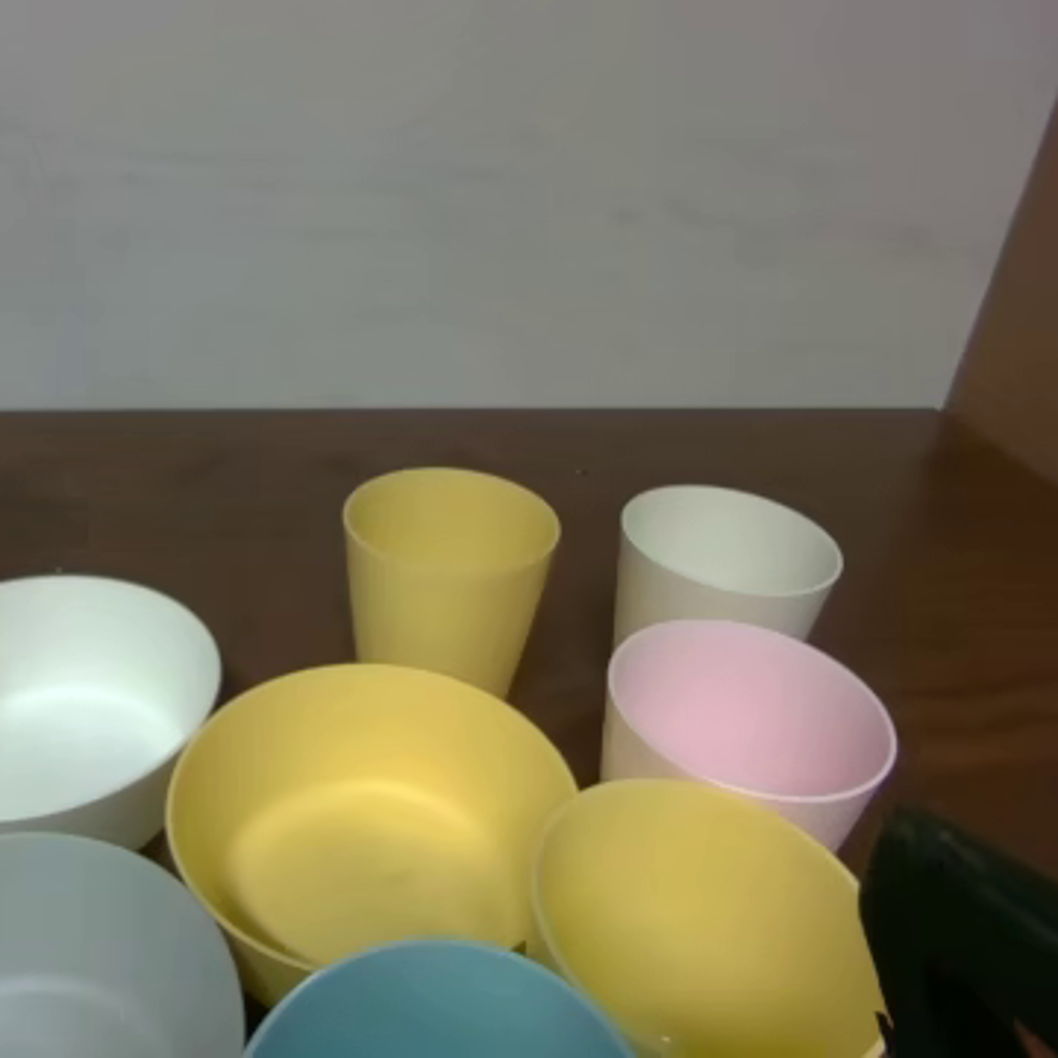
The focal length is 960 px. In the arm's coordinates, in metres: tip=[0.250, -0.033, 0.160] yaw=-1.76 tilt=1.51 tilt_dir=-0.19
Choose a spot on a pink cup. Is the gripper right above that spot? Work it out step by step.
Pink cup: pixel (745, 715)
Going straight down, the gripper lands: below the image
Error right in the image ~ 0.115 m
Error up in the image ~ 0.175 m
Image right, in the arm's axes = (cos(yaw), sin(yaw)) = (cos(-1.76), sin(-1.76)) = (-0.188, -0.982)
Image up, in the arm's axes = (-sin(yaw), cos(yaw)) = (0.982, -0.188)
Move = error right * image right + error up * image up = 0.115 * (-0.188, -0.982) + 0.175 * (0.982, -0.188) = (0.150, -0.146) m
Target = tip + move = (0.250, -0.033) + (0.150, -0.146) = (0.400, -0.179) m
Distance to move = sqrt(0.150**2 + (-0.146)**2) = 0.209 m
Lined up (within 0.02 m)? 0.209 >= 0.02, so no
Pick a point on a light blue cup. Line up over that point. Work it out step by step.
Light blue cup: pixel (424, 997)
Going straight down, the gripper lands: below the image
Error right in the image ~ 0.009 m
Error up in the image ~ 0.059 m
Image right, in the arm's axes = (cos(yaw), sin(yaw)) = (cos(-1.76), sin(-1.76)) = (-0.188, -0.982)
Image up, in the arm's axes = (-sin(yaw), cos(yaw)) = (0.982, -0.188)
Move = error right * image right + error up * image up = 0.009 * (-0.188, -0.982) + 0.059 * (0.982, -0.188) = (0.056, -0.020) m
Target = tip + move = (0.250, -0.033) + (0.056, -0.020) = (0.306, -0.053) m
Distance to move = sqrt(0.056**2 + (-0.020)**2) = 0.059 m
Lined up to begin with (within 0.02 m)? 0.059 >= 0.02, so no
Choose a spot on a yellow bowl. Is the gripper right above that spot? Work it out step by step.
Yellow bowl: pixel (365, 792)
Going straight down, the gripper lands: below the image
Error right in the image ~ -0.007 m
Error up in the image ~ 0.183 m
Image right, in the arm's axes = (cos(yaw), sin(yaw)) = (cos(-1.76), sin(-1.76)) = (-0.188, -0.982)
Image up, in the arm's axes = (-sin(yaw), cos(yaw)) = (0.982, -0.188)
Move = error right * image right + error up * image up = -0.007 * (-0.188, -0.982) + 0.183 * (0.982, -0.188) = (0.181, -0.028) m
Target = tip + move = (0.250, -0.033) + (0.181, -0.028) = (0.431, -0.061) m
Distance to move = sqrt(0.181**2 + (-0.028)**2) = 0.183 m
Lined up (within 0.02 m)? 0.183 >= 0.02, so no
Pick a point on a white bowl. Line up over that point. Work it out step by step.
White bowl: pixel (27, 700)
Going straight down, the gripper lands: below the image
Error right in the image ~ -0.134 m
Error up in the image ~ 0.216 m
Image right, in the arm's axes = (cos(yaw), sin(yaw)) = (cos(-1.76), sin(-1.76)) = (-0.188, -0.982)
Image up, in the arm's axes = (-sin(yaw), cos(yaw)) = (0.982, -0.188)
Move = error right * image right + error up * image up = -0.134 * (-0.188, -0.982) + 0.216 * (0.982, -0.188) = (0.237, 0.091) m
Target = tip + move = (0.250, -0.033) + (0.237, 0.091) = (0.487, 0.058) m
Distance to move = sqrt(0.237**2 + 0.091**2) = 0.254 m
Lined up to begin with (within 0.02 m)? 0.254 >= 0.02, so no
